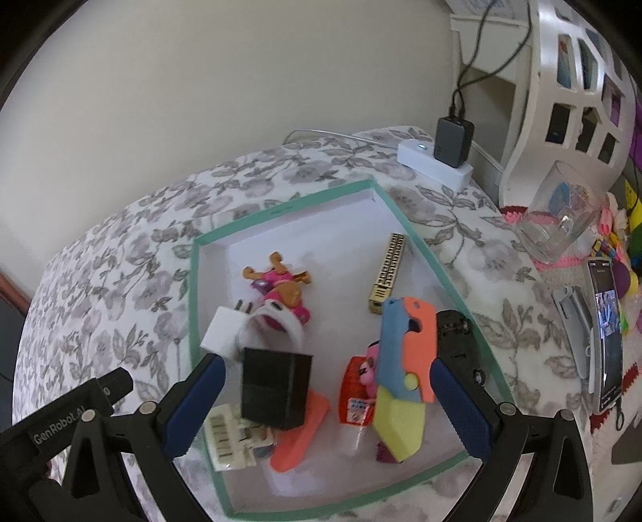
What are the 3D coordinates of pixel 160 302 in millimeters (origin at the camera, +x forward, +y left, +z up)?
(261, 208, -24)

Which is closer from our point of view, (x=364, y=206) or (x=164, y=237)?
(x=364, y=206)

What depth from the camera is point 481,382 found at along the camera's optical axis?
0.466 feet

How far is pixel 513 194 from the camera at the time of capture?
26.2 centimetres

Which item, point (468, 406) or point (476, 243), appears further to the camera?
point (476, 243)

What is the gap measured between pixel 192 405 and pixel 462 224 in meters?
0.305

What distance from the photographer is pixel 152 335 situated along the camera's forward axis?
23.6cm

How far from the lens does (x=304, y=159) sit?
37.7cm

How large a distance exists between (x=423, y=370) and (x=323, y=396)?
7.3 cm

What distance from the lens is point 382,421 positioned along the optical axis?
0.121 m

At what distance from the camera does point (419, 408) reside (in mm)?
126

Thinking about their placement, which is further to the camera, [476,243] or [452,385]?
[476,243]

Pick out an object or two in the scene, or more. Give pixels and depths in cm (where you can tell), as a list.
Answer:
- gold bar (387, 273): 21.1 cm
- phone (608, 341)
- card (229, 442): 14.0 cm
- small packet (355, 396): 15.9 cm
- shallow teal-rimmed white tray (196, 281): 23.9 cm
- multicoloured toy (403, 361): 13.6 cm

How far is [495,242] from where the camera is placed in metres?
0.238

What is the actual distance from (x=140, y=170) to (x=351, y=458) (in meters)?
0.652

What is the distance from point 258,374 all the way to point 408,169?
339 millimetres

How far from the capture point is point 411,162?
1.062 ft

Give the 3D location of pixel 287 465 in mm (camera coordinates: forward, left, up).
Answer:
(139, 27, -129)
